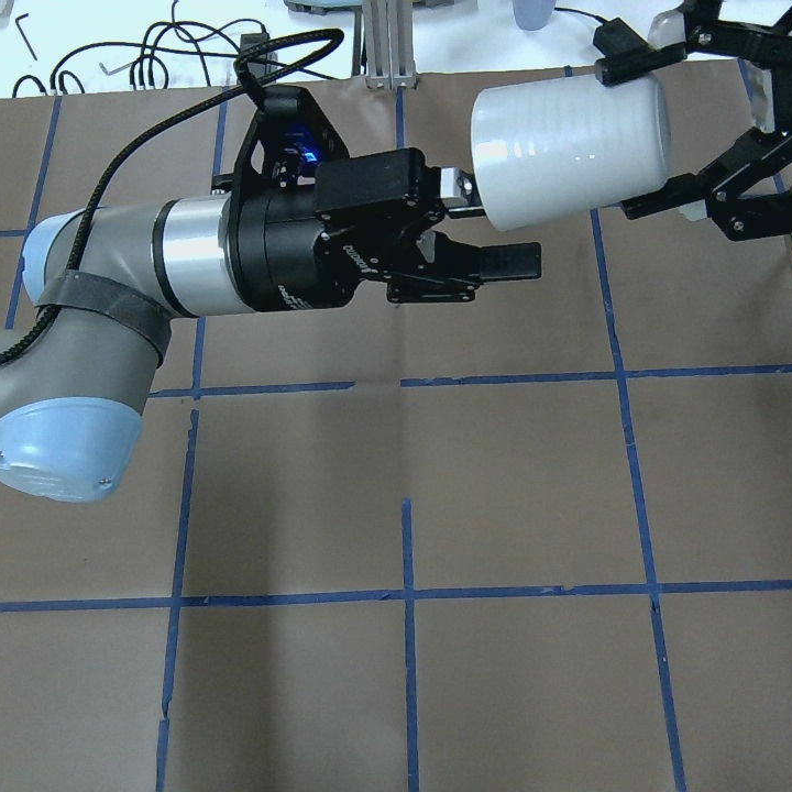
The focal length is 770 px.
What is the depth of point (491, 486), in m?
0.83
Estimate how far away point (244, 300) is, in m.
0.47
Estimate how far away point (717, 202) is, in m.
0.38
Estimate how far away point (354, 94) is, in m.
1.07
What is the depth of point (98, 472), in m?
0.43
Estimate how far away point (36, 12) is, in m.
1.30
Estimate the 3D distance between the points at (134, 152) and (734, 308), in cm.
79.2
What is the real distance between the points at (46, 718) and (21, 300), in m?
0.49
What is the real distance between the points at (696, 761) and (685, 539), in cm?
20.9
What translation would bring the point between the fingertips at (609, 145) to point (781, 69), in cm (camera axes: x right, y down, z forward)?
6.7, -2.4, -3.2
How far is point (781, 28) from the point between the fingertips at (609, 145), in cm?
8.5
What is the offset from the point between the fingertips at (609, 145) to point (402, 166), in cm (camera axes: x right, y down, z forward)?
-10.2, 0.8, 0.8
